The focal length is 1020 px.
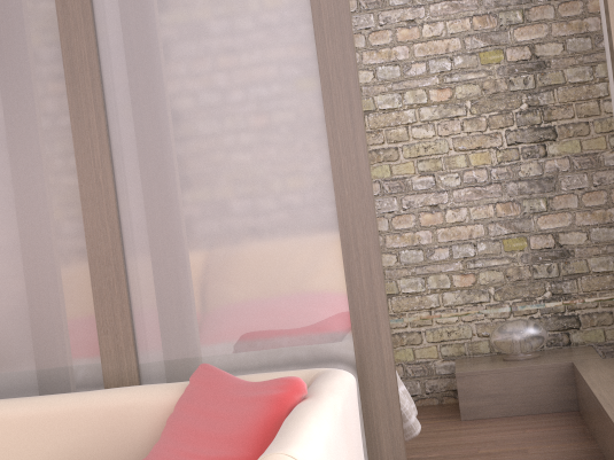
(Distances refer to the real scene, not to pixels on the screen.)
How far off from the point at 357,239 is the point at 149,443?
29.3 inches

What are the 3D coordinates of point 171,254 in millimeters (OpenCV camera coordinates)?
(-370, 66, 2770)

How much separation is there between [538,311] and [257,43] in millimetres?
3167

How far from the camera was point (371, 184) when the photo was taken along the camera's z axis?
2.67 metres

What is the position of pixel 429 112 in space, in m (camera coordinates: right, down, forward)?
(0.66, -0.63, 5.45)

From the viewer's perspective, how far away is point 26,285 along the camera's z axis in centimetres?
288

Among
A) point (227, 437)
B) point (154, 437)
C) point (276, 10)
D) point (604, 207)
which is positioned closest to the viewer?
point (227, 437)

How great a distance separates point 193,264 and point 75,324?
40cm

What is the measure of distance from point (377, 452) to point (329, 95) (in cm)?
95

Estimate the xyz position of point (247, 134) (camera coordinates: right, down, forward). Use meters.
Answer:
(-0.16, -0.26, 2.73)

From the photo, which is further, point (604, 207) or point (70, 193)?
point (604, 207)

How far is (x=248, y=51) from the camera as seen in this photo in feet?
8.91

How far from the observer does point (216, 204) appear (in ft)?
9.01

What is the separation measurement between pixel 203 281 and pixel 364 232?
46cm

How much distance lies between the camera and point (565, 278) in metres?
5.39

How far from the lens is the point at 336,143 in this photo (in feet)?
8.79

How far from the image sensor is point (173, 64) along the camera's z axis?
2745 millimetres

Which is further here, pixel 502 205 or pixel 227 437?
pixel 502 205

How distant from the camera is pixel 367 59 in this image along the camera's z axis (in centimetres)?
549

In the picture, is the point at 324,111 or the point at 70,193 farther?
the point at 70,193

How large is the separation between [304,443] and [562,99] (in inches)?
155

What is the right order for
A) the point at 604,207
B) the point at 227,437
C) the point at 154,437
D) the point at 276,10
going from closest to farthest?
the point at 227,437 < the point at 154,437 < the point at 276,10 < the point at 604,207

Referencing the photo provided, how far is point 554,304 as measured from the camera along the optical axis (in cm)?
540
